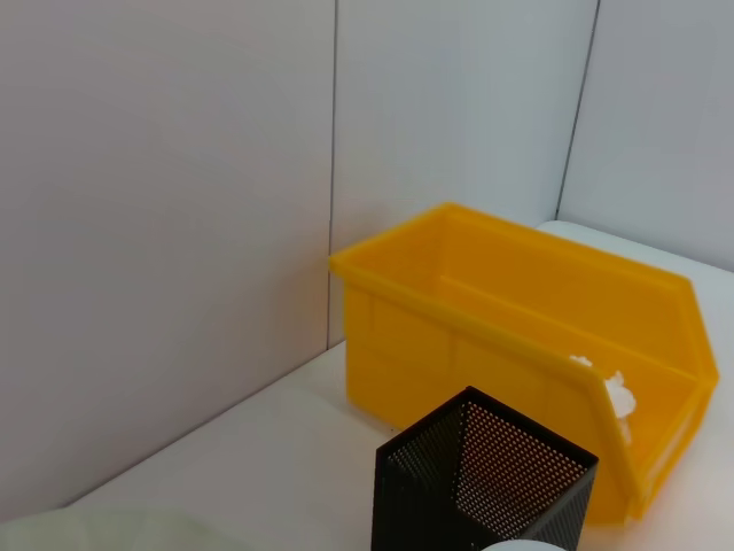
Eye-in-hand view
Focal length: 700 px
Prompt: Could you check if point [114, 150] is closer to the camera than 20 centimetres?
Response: No.

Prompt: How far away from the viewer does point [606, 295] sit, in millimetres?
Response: 475 millimetres.

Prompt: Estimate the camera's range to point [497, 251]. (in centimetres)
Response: 51.9 centimetres.

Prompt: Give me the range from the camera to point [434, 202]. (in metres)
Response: 0.618 metres.

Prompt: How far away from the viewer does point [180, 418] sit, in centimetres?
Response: 46.5 centimetres.

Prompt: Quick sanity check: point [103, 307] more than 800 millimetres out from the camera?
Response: No.

